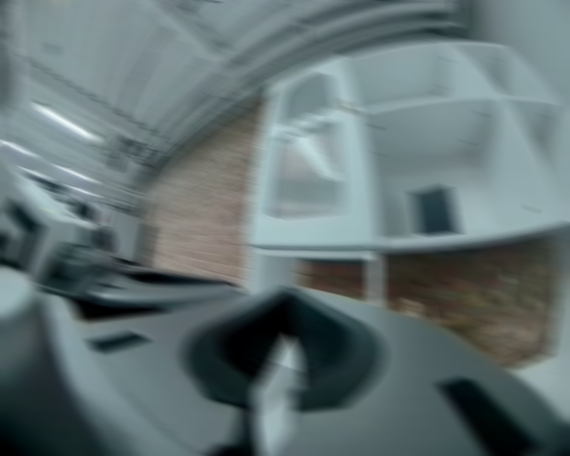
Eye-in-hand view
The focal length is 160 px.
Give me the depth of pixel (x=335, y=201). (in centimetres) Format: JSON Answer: {"estimate_cm": 30.9}
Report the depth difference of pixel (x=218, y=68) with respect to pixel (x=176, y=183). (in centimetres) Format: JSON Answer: {"estimate_cm": -75.0}
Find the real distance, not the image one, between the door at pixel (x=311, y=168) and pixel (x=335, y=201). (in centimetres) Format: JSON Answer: {"estimate_cm": 10.2}
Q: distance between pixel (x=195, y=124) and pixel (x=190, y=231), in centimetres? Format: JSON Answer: {"estimate_cm": 115.7}
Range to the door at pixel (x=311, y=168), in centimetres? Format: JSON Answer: {"estimate_cm": 35.4}
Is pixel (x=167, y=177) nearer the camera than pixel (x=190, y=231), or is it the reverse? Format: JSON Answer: {"estimate": "pixel (x=190, y=231)"}
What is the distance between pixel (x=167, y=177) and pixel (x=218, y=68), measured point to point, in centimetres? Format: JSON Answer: {"estimate_cm": 155.7}
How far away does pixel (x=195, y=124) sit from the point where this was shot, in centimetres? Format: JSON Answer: {"estimate_cm": 141.1}
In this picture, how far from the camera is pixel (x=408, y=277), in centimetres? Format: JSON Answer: {"estimate_cm": 43.3}
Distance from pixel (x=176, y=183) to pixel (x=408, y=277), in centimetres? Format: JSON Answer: {"estimate_cm": 207.9}
